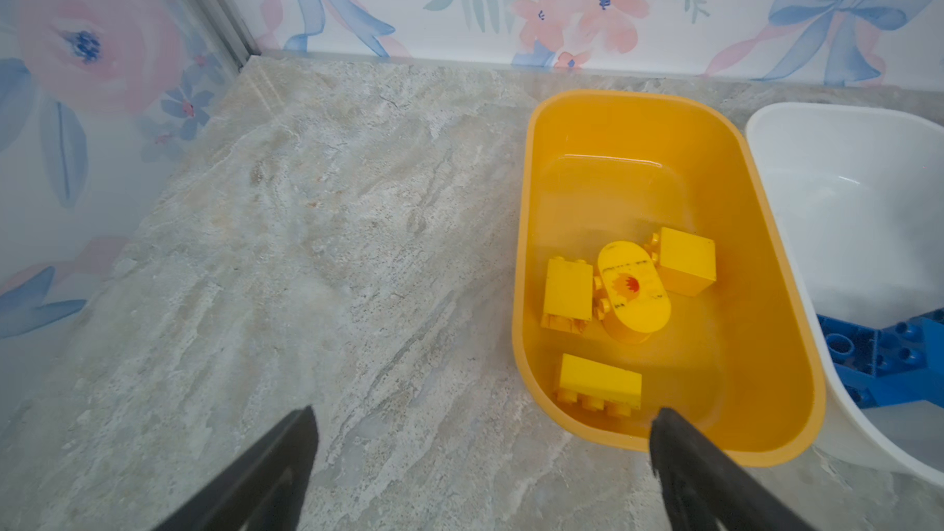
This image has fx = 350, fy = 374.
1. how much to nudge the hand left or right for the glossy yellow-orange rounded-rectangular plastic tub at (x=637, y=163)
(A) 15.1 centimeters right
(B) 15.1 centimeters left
A
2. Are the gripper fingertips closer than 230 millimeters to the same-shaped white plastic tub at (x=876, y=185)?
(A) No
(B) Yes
A
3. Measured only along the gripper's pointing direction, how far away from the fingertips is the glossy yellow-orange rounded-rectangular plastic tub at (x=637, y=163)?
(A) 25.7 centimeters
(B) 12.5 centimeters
A
